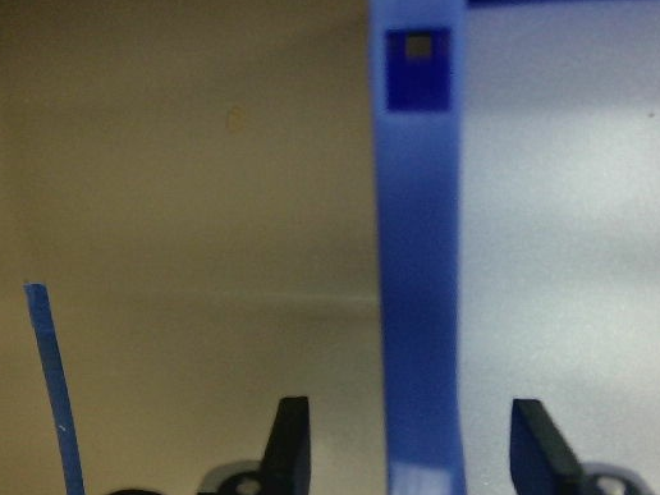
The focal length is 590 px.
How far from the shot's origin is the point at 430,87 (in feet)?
0.241

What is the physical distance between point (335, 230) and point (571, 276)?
0.087 meters

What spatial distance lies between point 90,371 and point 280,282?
10.0 cm

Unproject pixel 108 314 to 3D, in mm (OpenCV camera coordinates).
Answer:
(-94, 28, 257)

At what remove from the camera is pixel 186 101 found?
22.1 centimetres

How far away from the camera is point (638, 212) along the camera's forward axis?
0.631ft

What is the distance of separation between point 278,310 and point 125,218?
7.1 centimetres

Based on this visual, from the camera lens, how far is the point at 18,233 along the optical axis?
0.818ft

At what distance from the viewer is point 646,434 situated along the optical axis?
0.214 meters

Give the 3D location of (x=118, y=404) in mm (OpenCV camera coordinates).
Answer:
(-95, 71, 272)

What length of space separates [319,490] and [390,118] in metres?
0.235

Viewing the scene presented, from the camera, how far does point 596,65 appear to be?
183 mm

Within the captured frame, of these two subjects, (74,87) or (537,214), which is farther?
(74,87)

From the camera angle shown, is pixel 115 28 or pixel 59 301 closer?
pixel 115 28

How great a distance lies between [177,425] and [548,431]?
7.43 inches

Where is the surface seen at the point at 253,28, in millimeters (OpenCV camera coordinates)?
(-27, -77, 209)

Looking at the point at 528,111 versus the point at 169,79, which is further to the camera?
the point at 169,79

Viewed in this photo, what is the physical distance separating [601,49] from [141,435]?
0.246 meters

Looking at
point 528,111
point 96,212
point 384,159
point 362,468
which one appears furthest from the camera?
point 362,468

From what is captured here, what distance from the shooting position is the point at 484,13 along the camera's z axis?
18.5 cm

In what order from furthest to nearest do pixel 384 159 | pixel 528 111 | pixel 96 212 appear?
pixel 96 212
pixel 528 111
pixel 384 159

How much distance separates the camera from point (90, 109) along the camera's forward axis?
0.227 metres

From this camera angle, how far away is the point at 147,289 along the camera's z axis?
0.250 meters
